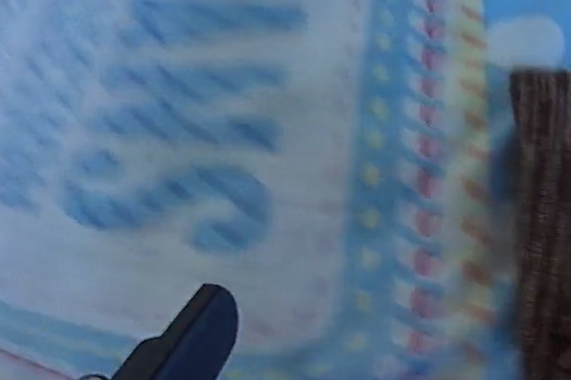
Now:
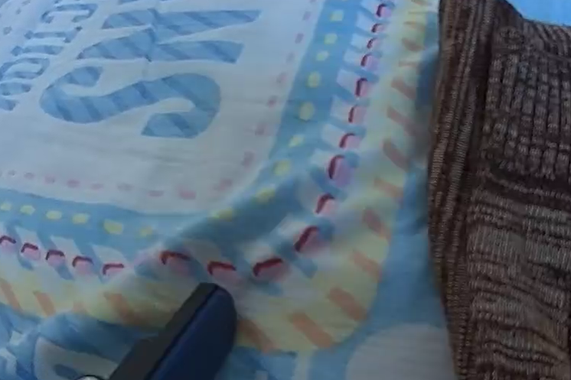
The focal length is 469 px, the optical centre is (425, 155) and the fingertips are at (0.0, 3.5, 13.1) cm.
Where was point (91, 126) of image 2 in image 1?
[128, 236]
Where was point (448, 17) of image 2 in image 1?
[526, 112]
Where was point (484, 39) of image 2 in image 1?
[569, 141]
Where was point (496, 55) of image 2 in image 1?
out of view
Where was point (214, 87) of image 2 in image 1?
[258, 185]
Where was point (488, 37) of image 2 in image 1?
out of view
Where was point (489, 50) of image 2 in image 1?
out of view
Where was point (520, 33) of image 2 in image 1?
out of view
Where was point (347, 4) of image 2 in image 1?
[390, 54]
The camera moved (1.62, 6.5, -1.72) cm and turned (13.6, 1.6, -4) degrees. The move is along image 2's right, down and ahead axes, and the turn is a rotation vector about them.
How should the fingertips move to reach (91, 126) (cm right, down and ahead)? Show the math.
Same point in image 1: (128, 236)
Lens distortion: too large to triangulate
Depth: about 14.4 cm
Right of the camera: about -12.6 cm
Down from the camera: about -1.1 cm
Offset = (right, down, depth) - fingertips = (-12.6, -1.1, 14.4) - (0.0, 3.5, 13.1) = (-12.6, -4.6, 1.3) cm
Between the fingers? no
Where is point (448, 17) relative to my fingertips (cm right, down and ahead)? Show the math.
Same point in image 1: (526, 112)
Lens distortion: small
With the camera's turn undone = (526, 112) rotated by (-13.6, -1.6, 4) degrees = (512, 231)
Disparity in y = 231 - 17 = 214 px
Pixels from centre = 231 - 155 = 76 px
Depth = (focal length * move down - pixels from centre * move ahead) / disparity = (469 * 6.5 - 76 * (-1.72)) / 214 = (3048.5 - (-130.72)) / 214 = 3179.22 / 214 = 14.9 cm
Right of the camera = (x - centre x) * depth / focal length = (448 - 425) * 14.9 / 469 = 0.7 cm
Down from the camera = (y - centre y) * depth / focal length = (17 - 155) * 14.9 / 469 = -4.4 cm
Offset = (right, down, depth) - fingertips = (0.7, -4.4, 14.9) - (0.0, 3.5, 13.1) = (0.7, -7.9, 1.8) cm
Between the fingers? no
